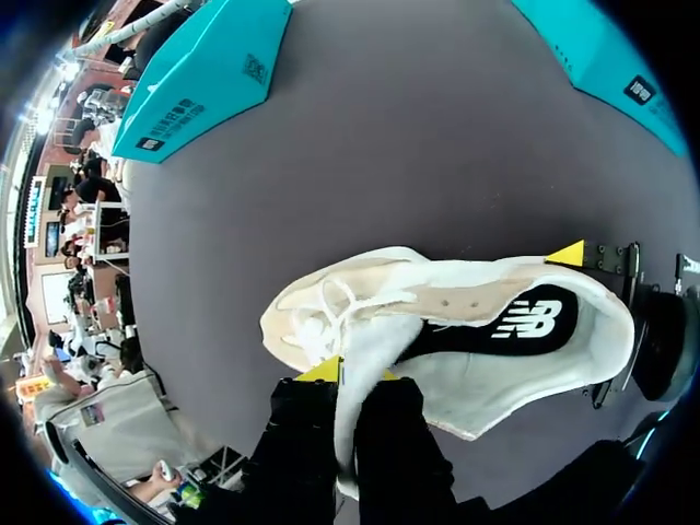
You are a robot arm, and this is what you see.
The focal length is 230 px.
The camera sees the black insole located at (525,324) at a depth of 13.2 cm.
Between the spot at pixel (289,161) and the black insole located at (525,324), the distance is 27.6 cm.
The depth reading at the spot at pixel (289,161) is 23.5 cm.
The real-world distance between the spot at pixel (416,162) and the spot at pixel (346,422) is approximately 20.3 cm.
